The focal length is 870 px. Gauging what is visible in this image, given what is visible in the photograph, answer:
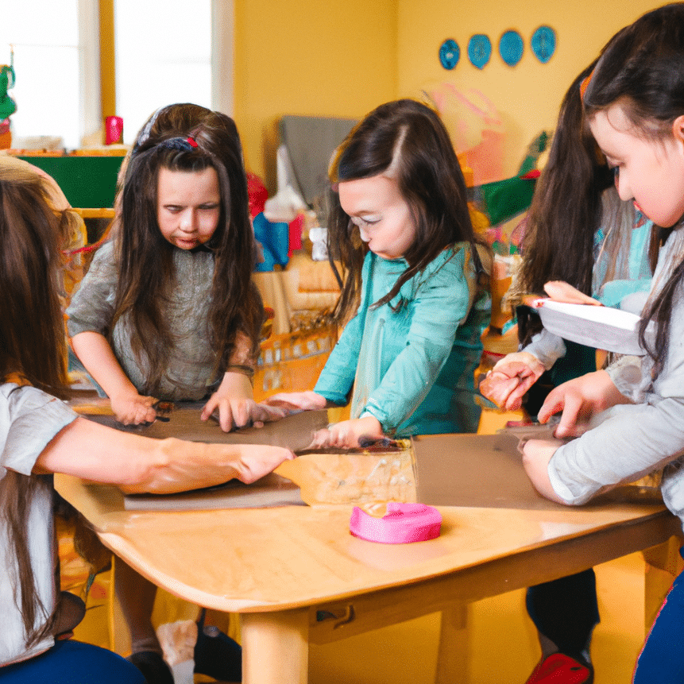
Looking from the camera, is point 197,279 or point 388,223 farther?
point 197,279

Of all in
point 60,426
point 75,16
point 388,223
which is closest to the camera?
point 60,426

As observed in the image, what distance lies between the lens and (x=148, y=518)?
0.79 m

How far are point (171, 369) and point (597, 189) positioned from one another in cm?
68

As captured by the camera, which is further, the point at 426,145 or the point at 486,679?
the point at 486,679

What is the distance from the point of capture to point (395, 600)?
26.8 inches

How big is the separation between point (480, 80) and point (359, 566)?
3814 millimetres

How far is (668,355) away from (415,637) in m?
0.98

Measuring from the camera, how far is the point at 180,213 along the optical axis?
1.24 meters

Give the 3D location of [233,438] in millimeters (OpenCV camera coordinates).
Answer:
(-127, 113, 1017)

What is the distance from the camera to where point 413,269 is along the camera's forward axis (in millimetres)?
1170

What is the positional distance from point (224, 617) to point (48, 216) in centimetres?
91

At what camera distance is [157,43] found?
4.19m

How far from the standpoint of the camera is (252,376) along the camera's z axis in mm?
1394

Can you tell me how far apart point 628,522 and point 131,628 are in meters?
0.80

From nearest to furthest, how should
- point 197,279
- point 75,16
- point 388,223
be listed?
1. point 388,223
2. point 197,279
3. point 75,16

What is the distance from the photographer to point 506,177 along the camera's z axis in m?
3.59

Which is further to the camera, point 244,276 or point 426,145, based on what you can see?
point 244,276

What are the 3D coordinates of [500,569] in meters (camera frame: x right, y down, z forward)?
(0.13, 0.19, 0.73)

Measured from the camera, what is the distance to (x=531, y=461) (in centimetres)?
86

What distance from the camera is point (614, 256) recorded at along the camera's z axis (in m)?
1.16

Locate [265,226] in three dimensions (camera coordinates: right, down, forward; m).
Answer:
(-0.32, -0.49, 3.68)

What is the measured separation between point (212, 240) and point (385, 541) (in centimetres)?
71
